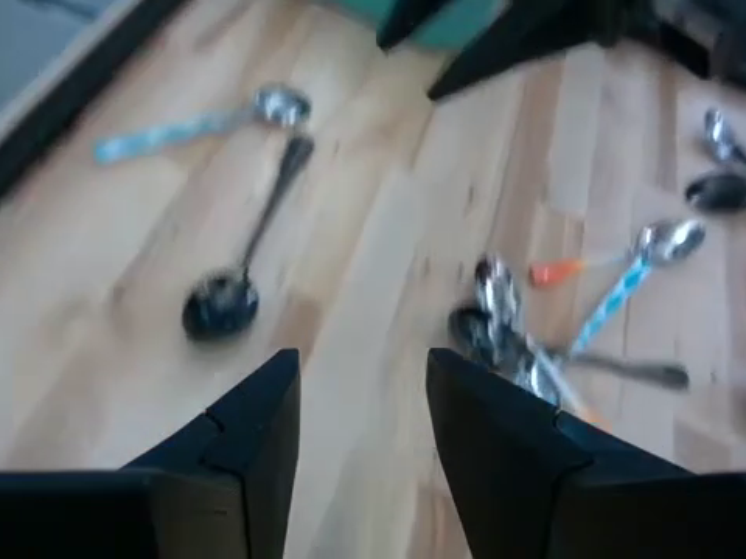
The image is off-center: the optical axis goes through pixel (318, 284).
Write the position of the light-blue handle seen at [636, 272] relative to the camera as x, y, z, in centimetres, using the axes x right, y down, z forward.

[26.3, -1.0, 41.3]

